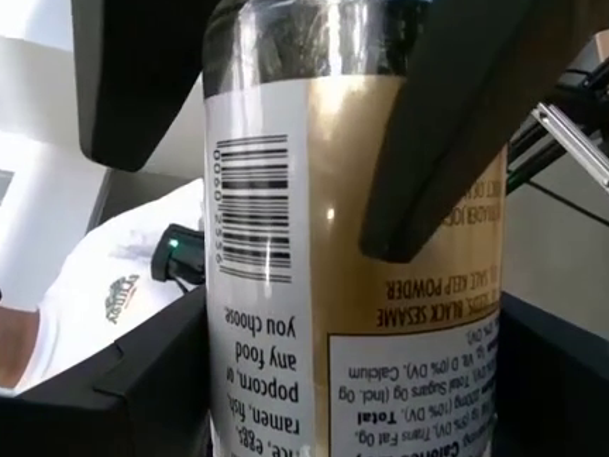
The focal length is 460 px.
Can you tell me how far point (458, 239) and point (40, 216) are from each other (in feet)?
10.356

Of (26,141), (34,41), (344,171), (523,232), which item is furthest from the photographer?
(26,141)

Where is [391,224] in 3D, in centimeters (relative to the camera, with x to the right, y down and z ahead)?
(1.2, -0.1, 6.4)

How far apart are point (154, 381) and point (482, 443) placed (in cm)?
5.7

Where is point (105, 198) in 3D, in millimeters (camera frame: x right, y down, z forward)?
(-1346, -205, 3063)

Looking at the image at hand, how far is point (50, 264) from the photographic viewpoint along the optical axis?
2704 millimetres

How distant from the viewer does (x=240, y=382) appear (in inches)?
3.07

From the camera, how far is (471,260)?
0.237 feet

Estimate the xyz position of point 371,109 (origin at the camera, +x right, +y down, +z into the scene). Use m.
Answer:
(0.010, -0.017, 0.067)

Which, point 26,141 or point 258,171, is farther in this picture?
point 26,141

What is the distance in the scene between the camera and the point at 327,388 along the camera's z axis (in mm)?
72

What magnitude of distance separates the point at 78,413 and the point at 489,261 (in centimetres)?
6.3

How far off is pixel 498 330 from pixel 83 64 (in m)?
0.090

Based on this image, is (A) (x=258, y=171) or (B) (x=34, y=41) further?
(B) (x=34, y=41)

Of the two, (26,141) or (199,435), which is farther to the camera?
(26,141)

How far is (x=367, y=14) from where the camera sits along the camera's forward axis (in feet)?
0.214

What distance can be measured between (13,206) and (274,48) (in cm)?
320.4

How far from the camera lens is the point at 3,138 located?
9.317ft

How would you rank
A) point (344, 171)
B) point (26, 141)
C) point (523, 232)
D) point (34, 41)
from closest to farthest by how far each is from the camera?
point (344, 171), point (523, 232), point (34, 41), point (26, 141)

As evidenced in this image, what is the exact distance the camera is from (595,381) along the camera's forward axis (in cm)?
6.4

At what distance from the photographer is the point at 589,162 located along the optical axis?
0.568 metres

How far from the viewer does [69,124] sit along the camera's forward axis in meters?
2.687
